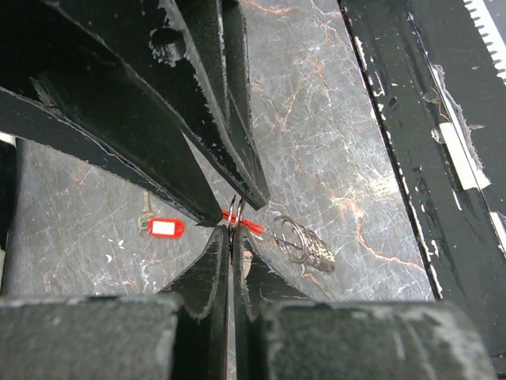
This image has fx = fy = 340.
To bring the red-tagged key at <167, 227> to the middle of the view, should the image content be dragged right or left?
A) left B) right
B
In the camera image, if the gripper moves a little to the right, is it moving away from or toward the red-tagged key at <167, 227>?
A) toward B) away from
B
